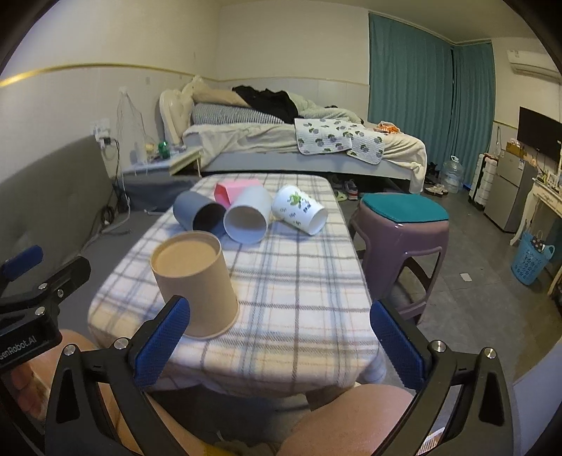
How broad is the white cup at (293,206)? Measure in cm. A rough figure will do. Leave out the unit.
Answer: 6
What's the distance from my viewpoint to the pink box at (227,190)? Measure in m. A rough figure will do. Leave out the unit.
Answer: 0.41
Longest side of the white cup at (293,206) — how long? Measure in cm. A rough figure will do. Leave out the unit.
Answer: 10
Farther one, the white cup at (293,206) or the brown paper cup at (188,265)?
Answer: white cup
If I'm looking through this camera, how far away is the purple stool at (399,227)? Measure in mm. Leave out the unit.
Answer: 511
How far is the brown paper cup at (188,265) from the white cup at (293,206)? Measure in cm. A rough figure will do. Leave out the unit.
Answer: 22
